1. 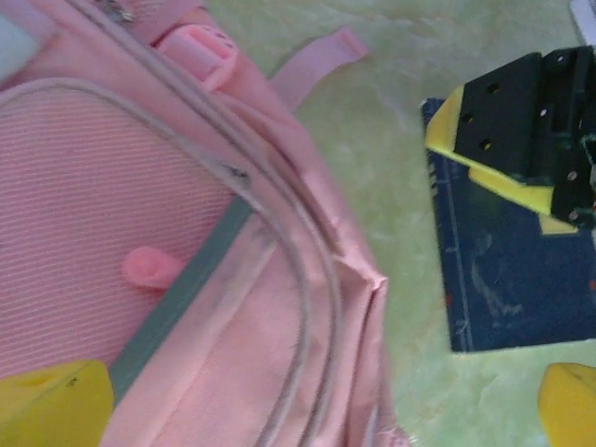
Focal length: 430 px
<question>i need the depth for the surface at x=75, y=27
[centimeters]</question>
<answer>19.3</answer>
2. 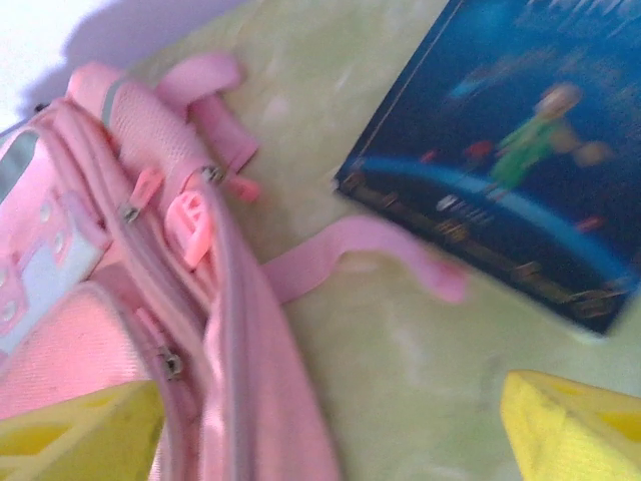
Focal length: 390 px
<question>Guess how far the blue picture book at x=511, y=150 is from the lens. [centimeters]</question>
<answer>17.6</answer>
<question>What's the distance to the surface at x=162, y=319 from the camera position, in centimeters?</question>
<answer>19.5</answer>
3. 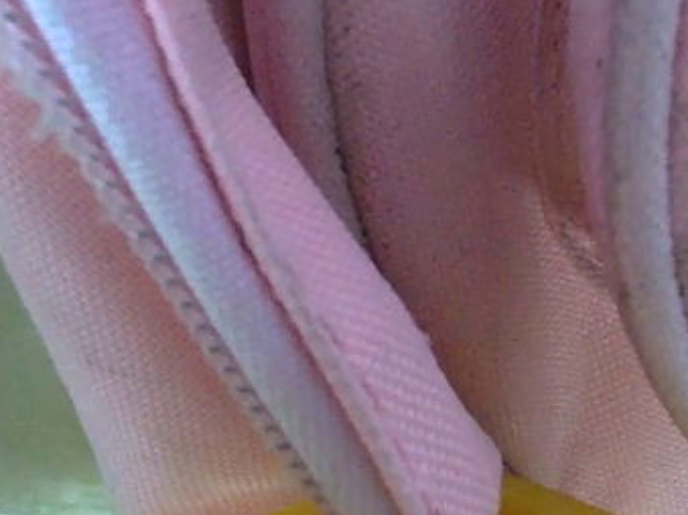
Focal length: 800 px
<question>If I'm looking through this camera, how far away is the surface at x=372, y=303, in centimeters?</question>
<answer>6.3</answer>
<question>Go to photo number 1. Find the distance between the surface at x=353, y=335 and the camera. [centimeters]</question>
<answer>20.0</answer>
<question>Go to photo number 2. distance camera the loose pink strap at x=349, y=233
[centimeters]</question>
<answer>21.5</answer>
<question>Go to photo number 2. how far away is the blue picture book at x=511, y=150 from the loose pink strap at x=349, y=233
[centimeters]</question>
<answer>8.9</answer>
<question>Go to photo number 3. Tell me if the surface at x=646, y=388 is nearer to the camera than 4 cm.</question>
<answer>no</answer>
